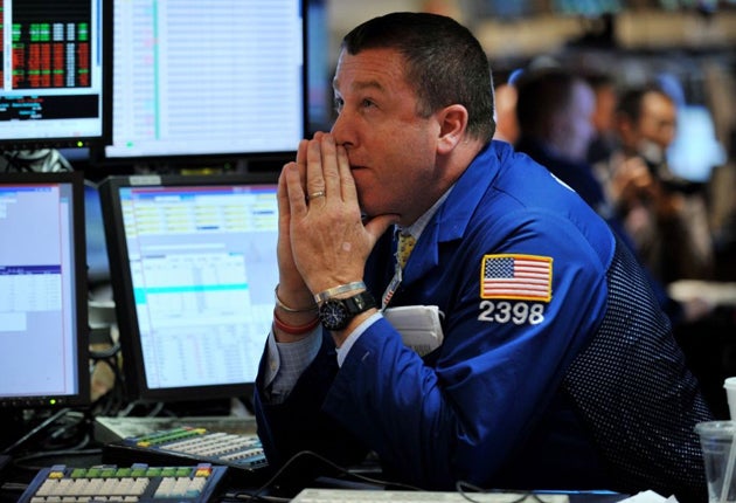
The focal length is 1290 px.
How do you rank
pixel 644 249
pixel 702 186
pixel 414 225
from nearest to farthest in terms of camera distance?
1. pixel 414 225
2. pixel 644 249
3. pixel 702 186

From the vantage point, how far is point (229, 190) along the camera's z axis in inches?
112

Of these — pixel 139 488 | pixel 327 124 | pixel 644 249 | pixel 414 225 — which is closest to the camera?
pixel 139 488

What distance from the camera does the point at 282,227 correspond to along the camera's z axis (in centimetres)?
235

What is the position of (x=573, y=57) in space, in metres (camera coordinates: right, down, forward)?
(1.74, -1.64, 10.94)

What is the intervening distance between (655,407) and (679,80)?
980cm

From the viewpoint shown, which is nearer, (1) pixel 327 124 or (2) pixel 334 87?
(2) pixel 334 87

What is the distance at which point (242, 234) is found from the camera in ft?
9.33

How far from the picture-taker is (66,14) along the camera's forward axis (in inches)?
104

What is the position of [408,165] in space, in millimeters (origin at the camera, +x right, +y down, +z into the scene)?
(72, -154, 2312)

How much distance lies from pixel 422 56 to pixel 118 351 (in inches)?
41.1

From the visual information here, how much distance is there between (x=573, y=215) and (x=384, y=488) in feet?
1.95

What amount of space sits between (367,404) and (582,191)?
3564 mm

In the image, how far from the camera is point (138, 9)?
112 inches

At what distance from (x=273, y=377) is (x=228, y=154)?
0.70 metres

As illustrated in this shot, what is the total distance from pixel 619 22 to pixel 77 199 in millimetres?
10078

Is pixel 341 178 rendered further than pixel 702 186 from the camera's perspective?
No

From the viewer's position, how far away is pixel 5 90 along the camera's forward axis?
8.68ft

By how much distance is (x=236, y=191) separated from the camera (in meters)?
2.85

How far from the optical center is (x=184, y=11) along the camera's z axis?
289 centimetres

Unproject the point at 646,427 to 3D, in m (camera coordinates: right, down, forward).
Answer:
(0.49, 0.31, 2.26)

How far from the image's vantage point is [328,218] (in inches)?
88.8

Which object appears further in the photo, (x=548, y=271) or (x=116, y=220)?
(x=116, y=220)
